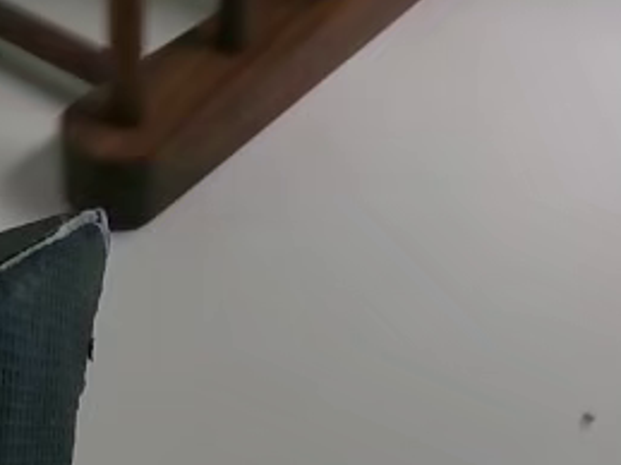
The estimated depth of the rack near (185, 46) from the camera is 22.4 centimetres.
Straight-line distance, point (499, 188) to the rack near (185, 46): 8.3 centimetres.
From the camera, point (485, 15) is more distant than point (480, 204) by 6.4 centimetres.
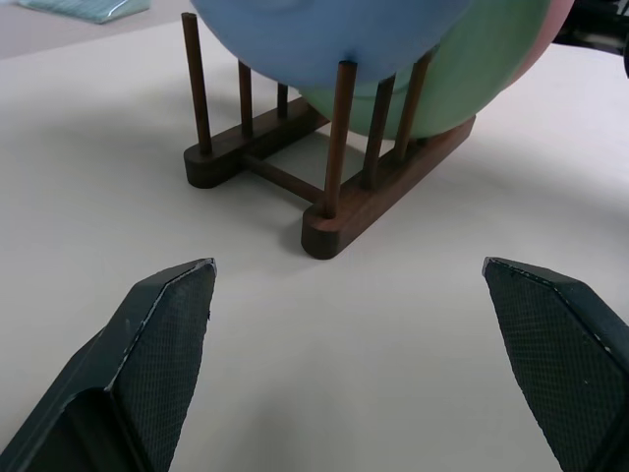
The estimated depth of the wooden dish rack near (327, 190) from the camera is 19.6 centimetres.
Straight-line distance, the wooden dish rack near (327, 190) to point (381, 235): 5.1 centimetres.
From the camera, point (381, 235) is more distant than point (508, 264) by 13.5 centimetres.
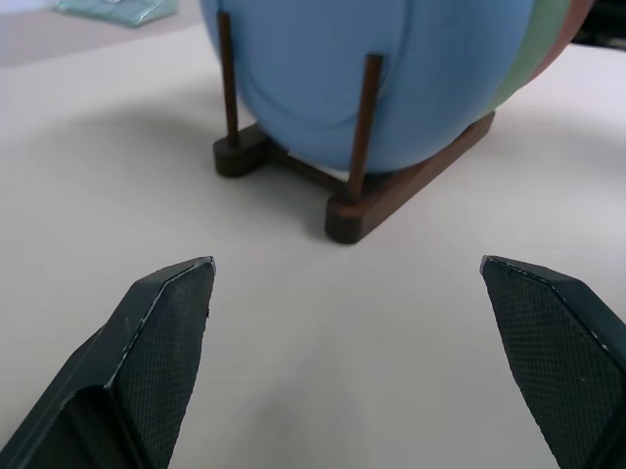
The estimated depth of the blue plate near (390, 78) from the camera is 16.8 centimetres.
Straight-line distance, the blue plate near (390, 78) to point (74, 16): 58.7 centimetres.
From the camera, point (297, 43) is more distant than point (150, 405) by 12.4 centimetres.
